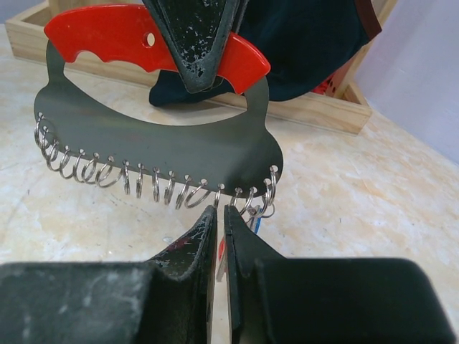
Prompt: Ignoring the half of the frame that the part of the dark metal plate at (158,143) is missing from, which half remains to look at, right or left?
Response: Left

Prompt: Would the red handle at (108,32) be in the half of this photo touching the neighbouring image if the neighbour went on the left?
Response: Yes

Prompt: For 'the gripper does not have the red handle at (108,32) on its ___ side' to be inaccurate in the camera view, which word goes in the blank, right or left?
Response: Left

